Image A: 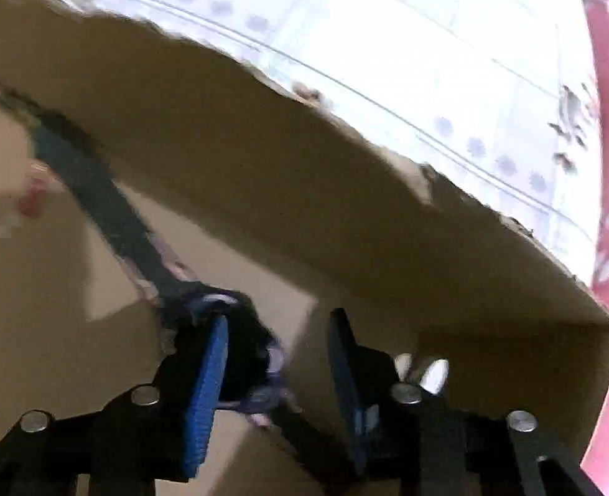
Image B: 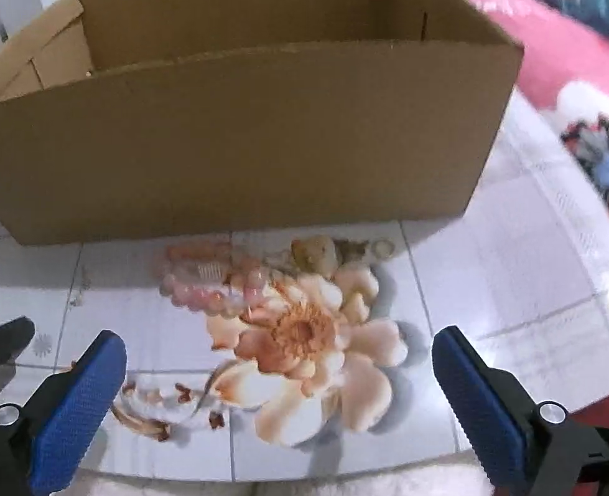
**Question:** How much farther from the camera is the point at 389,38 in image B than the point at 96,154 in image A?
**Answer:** 121 millimeters

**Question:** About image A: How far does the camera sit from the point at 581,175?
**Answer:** 246 millimeters

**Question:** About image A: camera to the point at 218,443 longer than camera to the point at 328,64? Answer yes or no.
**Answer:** no

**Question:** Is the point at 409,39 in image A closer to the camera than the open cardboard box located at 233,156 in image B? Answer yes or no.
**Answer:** no

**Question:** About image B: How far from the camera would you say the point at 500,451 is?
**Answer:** 66 millimeters

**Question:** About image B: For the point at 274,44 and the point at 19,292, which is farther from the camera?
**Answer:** the point at 274,44

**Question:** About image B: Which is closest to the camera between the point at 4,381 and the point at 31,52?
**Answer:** the point at 4,381

